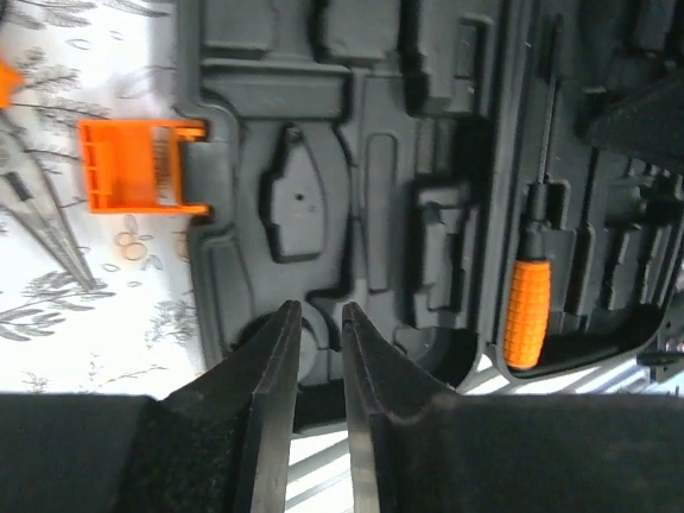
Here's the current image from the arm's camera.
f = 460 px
lens-to-point at column 162, row 499 distance (mm): 40
the point at column 252, row 228 to the point at column 666, row 107 dist (mm): 195
depth of the point at column 252, row 228 (mm): 197
more distant of the point at column 624, row 103 / the point at column 599, row 266: point at column 599, row 266
the point at column 666, row 107 camera distance (mm): 211
